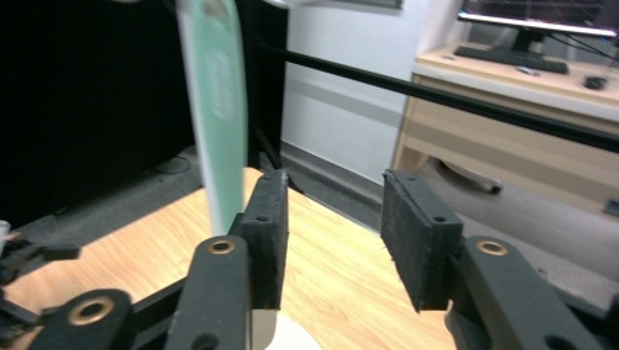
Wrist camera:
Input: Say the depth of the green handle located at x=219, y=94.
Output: around 0.17 m
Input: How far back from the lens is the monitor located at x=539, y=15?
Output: around 1.35 m
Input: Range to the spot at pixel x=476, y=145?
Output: around 1.34 m
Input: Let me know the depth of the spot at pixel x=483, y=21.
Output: around 1.47 m
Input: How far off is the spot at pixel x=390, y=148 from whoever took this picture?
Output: around 1.56 m
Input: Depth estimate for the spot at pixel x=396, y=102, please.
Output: around 1.45 m
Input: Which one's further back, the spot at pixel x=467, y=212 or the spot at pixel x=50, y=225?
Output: the spot at pixel x=467, y=212
